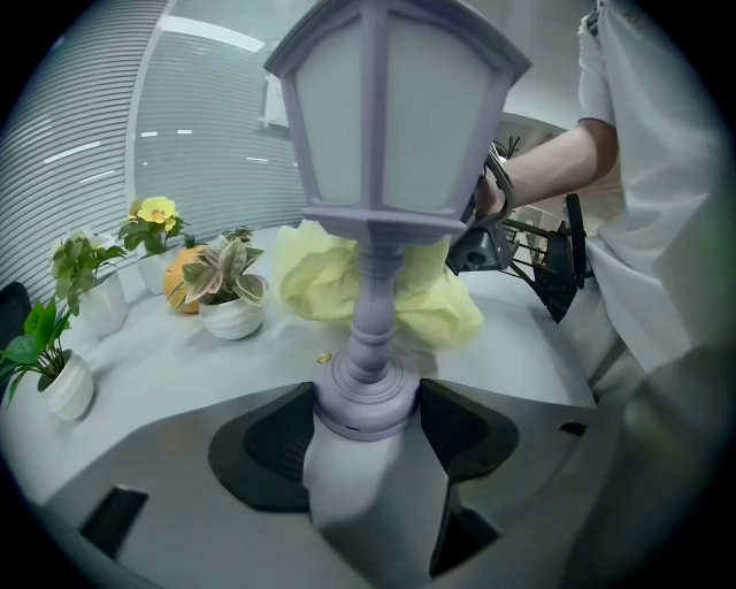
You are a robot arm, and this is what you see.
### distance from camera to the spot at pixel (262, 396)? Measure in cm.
Approx. 6.6 cm

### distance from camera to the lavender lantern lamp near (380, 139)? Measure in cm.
Approx. 3.1 cm

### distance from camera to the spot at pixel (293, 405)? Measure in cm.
Approx. 6.8 cm

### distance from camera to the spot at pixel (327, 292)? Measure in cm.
Approx. 9.6 cm

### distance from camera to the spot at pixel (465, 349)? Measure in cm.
Approx. 15.5 cm

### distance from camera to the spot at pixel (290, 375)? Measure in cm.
Approx. 11.7 cm

